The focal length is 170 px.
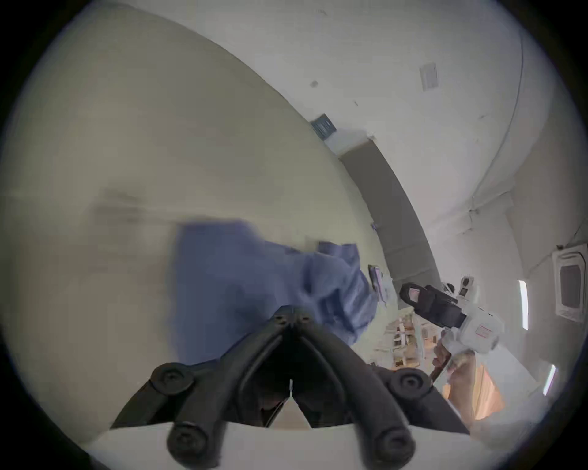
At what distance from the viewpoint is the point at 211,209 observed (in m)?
0.158

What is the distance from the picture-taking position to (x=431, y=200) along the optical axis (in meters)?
2.561

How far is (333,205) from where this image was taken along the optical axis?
20.77 inches

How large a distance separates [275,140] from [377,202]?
85.2cm

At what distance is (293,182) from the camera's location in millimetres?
351

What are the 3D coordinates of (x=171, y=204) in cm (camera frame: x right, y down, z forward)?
(-10.5, -2.7, 12.2)

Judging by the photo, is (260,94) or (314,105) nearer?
(260,94)

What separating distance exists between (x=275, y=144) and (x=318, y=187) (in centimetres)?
18.0

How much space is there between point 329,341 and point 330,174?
727mm

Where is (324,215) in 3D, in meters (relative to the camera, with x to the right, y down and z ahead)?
(0.073, -0.051, 0.420)

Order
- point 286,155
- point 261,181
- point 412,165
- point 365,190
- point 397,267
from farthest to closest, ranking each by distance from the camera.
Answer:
point 412,165 > point 365,190 > point 397,267 > point 286,155 > point 261,181

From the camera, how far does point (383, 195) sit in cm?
99.1

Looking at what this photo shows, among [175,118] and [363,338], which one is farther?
[363,338]

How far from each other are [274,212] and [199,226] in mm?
124

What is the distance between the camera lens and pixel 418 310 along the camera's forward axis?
0.755 ft

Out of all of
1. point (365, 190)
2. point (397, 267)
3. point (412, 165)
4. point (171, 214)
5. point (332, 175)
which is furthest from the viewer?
point (412, 165)

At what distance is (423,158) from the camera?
145.3 cm

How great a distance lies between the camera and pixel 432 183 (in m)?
2.015

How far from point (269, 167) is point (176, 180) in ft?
0.609

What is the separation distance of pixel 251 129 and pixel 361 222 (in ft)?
2.101

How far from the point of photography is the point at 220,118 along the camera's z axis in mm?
222

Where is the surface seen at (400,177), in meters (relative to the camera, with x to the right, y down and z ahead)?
(1.257, -0.693, 1.749)
